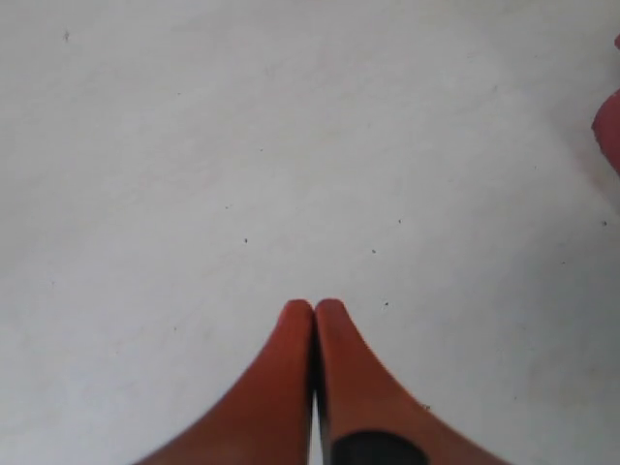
Tell me if the spot at pixel [570, 63] is nearer to the camera than 0.4 meters. True or false?
True.
depth from camera for the spot at pixel [516, 61]
Measure in meters. Just the number.
0.300
What's the extra depth of the spot at pixel [534, 55] beyond the spot at pixel [75, 424], in meters? Just the number.
0.047
What is the depth value of the spot at pixel [480, 71], in meters? Just the number.
0.299
